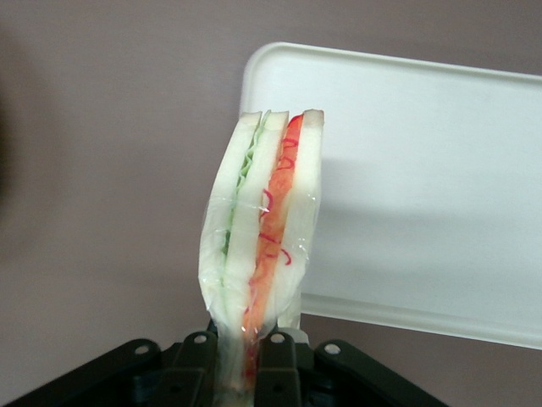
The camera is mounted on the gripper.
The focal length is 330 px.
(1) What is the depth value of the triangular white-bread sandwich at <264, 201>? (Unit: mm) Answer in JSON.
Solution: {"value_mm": 157}
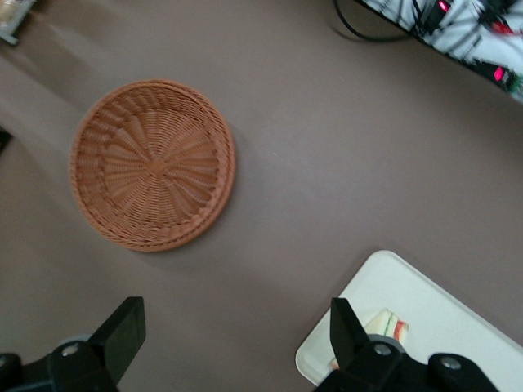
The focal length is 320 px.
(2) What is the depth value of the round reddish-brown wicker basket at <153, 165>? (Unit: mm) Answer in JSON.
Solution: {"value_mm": 575}
